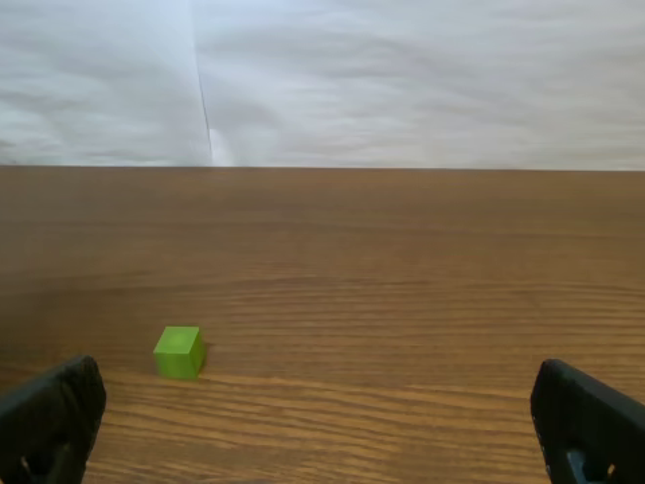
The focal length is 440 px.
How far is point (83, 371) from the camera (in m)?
0.091
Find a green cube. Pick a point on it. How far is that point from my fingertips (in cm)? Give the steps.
Where the fingertips would meet: at (316, 381), depth ≈ 9.9 cm
Green cube: at (180, 351), depth ≈ 30.9 cm
Ahead = object depth − fingertip depth = 30.9 − 9.9 = 21.0 cm
Right of the fingertips ≈ -9.5 cm
Down from the fingertips ≈ 4.3 cm
Total distance = √(ahead² + right² + down²) = √(21.0² + (-9.5)² + 4.3²) = 23.4 cm
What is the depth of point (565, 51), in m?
0.522
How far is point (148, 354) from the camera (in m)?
0.341
